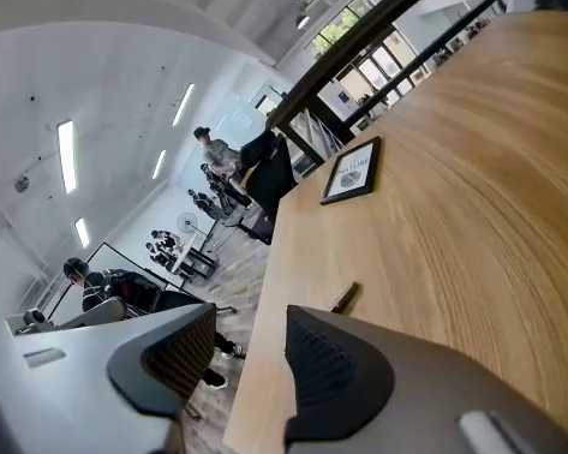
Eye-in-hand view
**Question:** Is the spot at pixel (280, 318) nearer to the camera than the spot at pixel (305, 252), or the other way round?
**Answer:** spot at pixel (280, 318)

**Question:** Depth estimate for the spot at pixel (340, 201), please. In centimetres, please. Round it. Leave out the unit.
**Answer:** 46

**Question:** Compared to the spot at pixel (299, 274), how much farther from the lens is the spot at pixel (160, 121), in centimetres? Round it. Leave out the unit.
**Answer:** 358

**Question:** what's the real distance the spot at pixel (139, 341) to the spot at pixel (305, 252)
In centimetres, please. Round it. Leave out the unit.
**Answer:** 42

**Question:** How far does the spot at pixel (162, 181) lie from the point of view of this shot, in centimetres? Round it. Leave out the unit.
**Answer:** 537

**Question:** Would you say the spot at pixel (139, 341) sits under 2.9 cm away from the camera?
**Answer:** no

